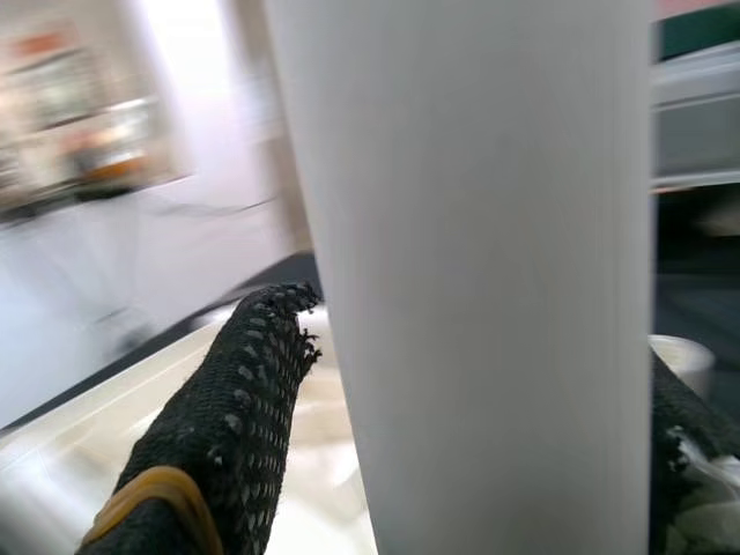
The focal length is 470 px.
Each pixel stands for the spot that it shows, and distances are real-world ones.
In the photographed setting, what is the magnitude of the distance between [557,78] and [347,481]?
272mm

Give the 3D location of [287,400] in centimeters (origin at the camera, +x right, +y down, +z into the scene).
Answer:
(-1.3, 2.1, 7.6)

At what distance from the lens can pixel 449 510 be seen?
61 millimetres

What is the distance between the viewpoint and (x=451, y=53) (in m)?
0.05

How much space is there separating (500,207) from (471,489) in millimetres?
36

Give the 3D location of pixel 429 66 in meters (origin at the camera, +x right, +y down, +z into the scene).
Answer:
(0.007, -0.023, 0.053)

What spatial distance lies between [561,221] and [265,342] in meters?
0.05

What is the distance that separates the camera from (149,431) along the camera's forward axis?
63 mm

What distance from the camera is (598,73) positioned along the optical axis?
50 mm

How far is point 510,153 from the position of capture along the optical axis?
5.4 cm

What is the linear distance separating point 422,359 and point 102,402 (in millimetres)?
377

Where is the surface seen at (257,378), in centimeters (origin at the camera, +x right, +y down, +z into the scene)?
(-1.6, 1.5, 6.8)

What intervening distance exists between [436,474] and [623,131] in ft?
0.15

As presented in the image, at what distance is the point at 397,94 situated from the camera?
5.5 cm

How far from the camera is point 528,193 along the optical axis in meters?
0.06

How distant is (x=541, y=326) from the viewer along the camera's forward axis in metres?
0.06

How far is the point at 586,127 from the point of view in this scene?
52 millimetres

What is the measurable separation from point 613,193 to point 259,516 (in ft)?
0.20
